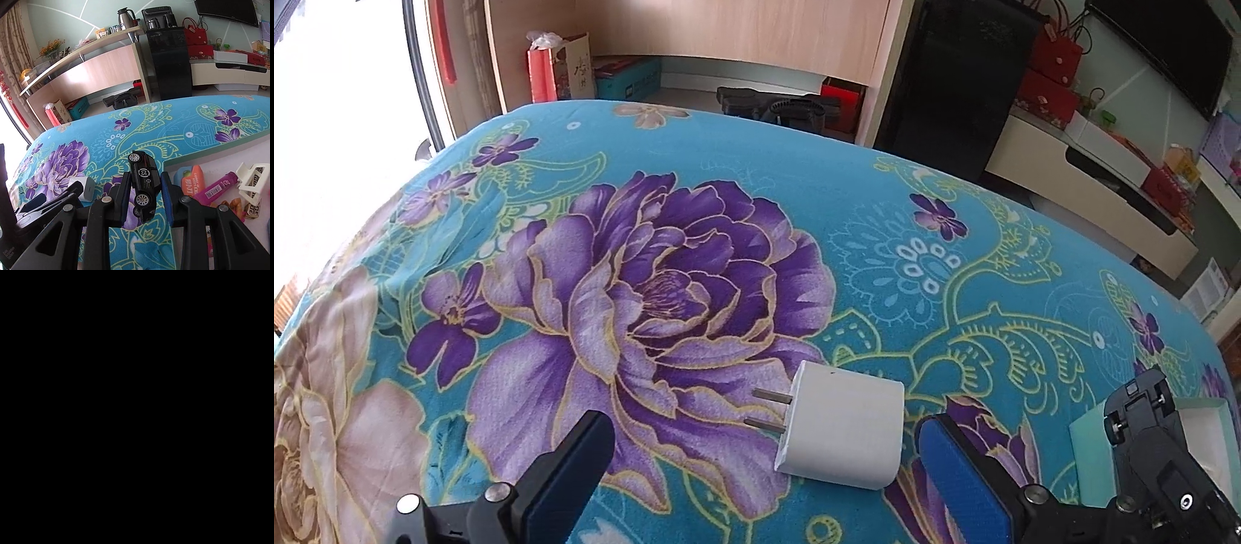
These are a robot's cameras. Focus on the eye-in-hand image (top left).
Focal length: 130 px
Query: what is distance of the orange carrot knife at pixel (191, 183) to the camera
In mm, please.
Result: Estimated at 139 millimeters.
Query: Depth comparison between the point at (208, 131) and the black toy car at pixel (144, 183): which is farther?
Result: It would be the point at (208, 131).
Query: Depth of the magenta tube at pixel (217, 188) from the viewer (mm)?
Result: It's 118 millimeters away.
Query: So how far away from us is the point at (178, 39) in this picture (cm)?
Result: Approximately 79.6 centimeters.
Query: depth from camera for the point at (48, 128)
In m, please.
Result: Approximately 1.265 meters.
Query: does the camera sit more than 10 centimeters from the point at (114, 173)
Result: Yes
